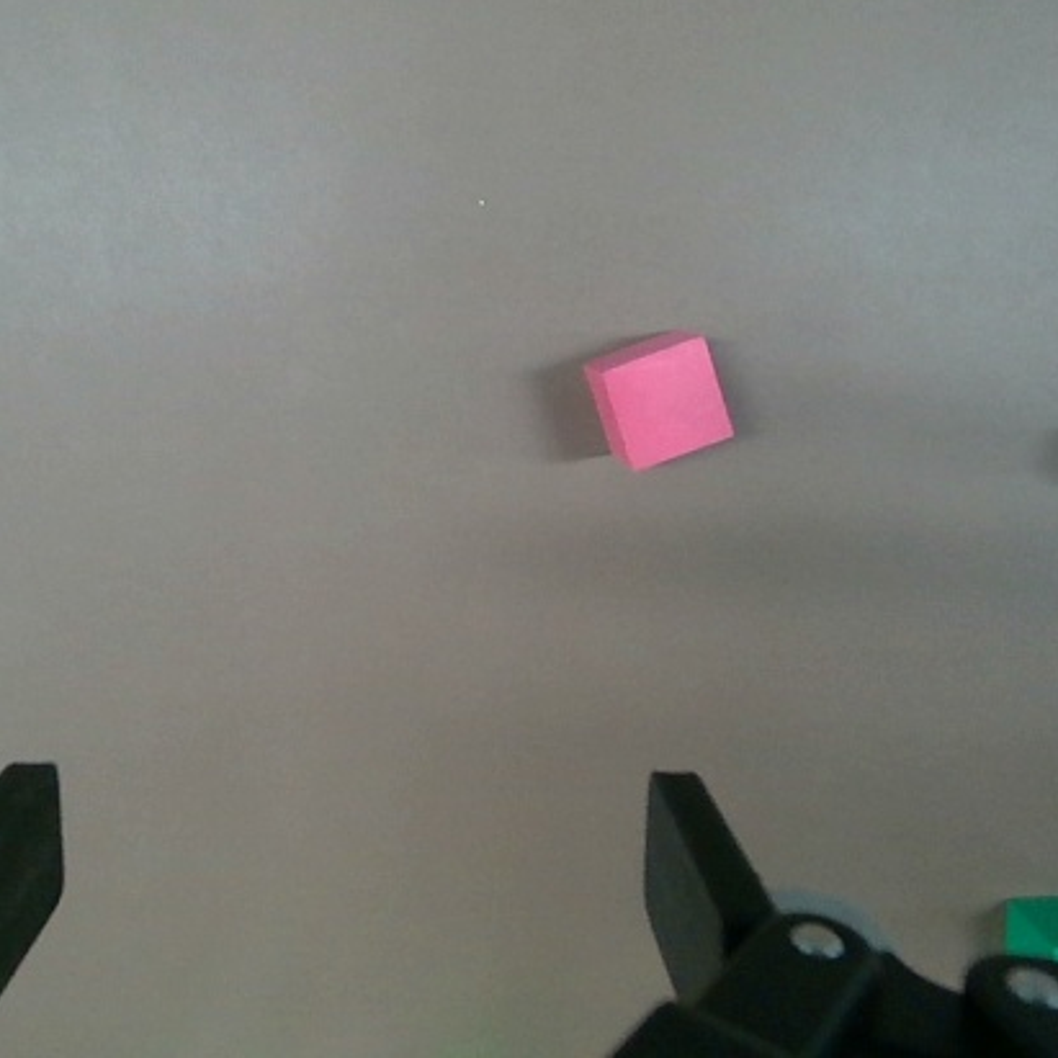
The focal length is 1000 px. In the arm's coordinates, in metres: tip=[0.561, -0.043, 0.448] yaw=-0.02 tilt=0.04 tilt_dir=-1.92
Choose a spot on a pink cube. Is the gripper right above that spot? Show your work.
Pink cube: pixel (662, 413)
Where the gripper would land: (409, 463)
Offset right in the picture ≈ 0.141 m
Offset up in the picture ≈ 0.033 m
Picture right, in the arm's axes = (cos(yaw), sin(yaw)) = (cos(-0.02), sin(-0.02)) = (1.000, -0.020)
Picture up, in the arm's axes = (-sin(yaw), cos(yaw)) = (0.020, 1.000)
Move = offset right × picture right + offset up × picture up = 0.141 × (1.000, -0.020) + 0.033 × (0.020, 1.000) = (0.142, 0.030) m
Target = tip + move = (0.561, -0.043) + (0.142, 0.030) = (0.703, -0.013) m
Length of the move = √(0.142² + 0.030²) = 0.145 m
Lined up (within 0.02 m)? 0.145 ≥ 0.02, so no
